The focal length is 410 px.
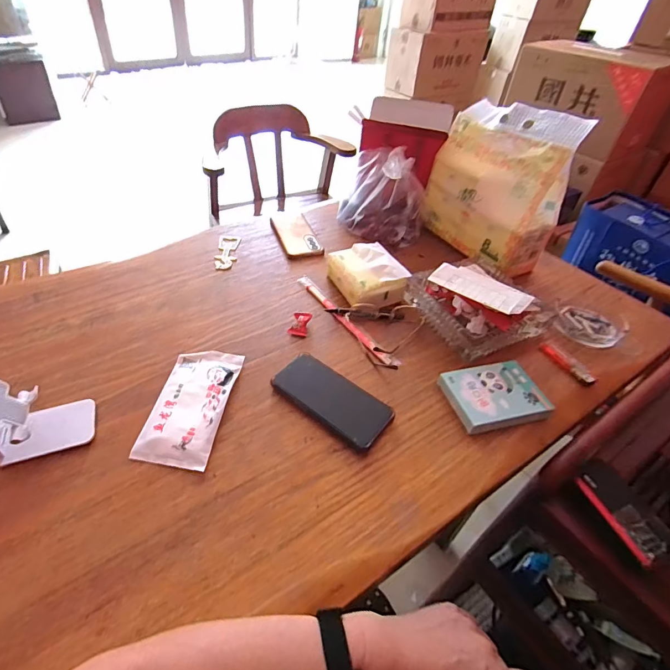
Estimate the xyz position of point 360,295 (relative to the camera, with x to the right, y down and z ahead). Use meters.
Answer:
(0.038, -0.068, 0.671)

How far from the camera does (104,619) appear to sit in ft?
1.229

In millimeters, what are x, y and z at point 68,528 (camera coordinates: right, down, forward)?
(-280, 200, 419)

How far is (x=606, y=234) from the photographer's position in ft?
3.592

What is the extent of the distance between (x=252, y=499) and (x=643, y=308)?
2.461ft

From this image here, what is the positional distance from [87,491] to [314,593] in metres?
0.268

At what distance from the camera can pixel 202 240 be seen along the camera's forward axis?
79.9cm

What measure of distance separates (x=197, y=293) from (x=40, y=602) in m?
0.453

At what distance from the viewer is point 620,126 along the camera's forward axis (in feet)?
4.665

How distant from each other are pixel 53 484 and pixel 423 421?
1.480 feet

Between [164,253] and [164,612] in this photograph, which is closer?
[164,612]

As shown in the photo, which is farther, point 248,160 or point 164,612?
point 248,160

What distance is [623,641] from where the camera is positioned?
0.710 metres

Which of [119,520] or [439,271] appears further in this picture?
[439,271]

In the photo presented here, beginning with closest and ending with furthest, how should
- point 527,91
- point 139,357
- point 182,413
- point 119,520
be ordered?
1. point 119,520
2. point 182,413
3. point 139,357
4. point 527,91

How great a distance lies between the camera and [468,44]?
6.933 feet

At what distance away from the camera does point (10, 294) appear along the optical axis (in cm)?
64.1

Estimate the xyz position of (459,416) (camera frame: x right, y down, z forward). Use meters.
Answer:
(0.159, 0.102, 0.563)

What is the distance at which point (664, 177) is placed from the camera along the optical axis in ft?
5.834

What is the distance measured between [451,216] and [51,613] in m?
0.836

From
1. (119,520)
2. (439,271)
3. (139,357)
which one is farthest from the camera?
(439,271)

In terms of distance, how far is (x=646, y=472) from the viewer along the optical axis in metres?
0.642

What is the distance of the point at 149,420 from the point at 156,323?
0.194 metres
